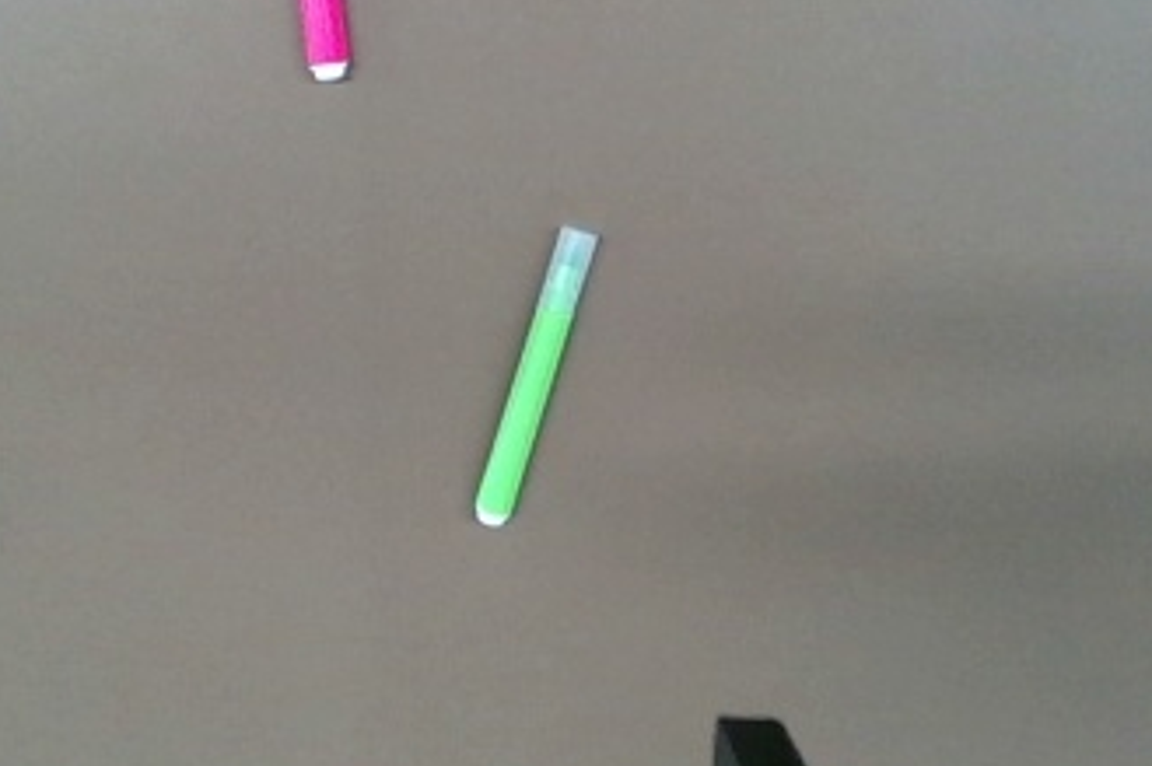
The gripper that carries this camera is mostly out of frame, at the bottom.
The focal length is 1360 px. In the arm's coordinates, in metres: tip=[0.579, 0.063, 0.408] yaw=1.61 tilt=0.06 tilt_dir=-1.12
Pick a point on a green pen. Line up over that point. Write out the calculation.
Green pen: pixel (533, 376)
Where the gripper would land: (436, 263)
Error right in the picture ≈ 0.040 m
Error up in the picture ≈ -0.048 m
Picture right, in the arm's axes = (cos(yaw), sin(yaw)) = (cos(1.61), sin(1.61)) = (-0.039, 0.999)
Picture up, in the arm's axes = (-sin(yaw), cos(yaw)) = (-0.999, -0.039)
Move = error right * picture right + error up * picture up = 0.040 * (-0.039, 0.999) + (-0.048) * (-0.999, -0.039) = (0.046, 0.042) m
New position = tip + move = (0.579, 0.063) + (0.046, 0.042) = (0.625, 0.105) m
Length of the move = sqrt(0.046^2 + 0.042^2) = 0.062 m
Lined up already (within 0.02 m)? 0.062 >= 0.02, so no
